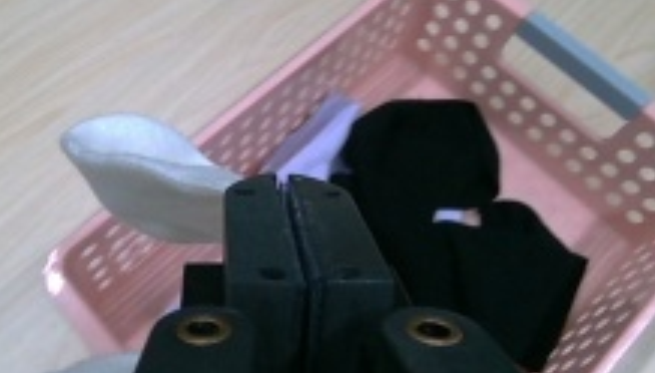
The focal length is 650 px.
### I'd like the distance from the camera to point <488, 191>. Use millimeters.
419

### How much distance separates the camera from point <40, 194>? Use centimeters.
37.8

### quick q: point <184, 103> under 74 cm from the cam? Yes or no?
Yes.

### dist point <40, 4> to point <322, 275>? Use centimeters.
42.7

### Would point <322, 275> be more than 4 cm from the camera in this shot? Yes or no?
Yes.

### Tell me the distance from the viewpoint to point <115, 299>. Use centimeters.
35.2

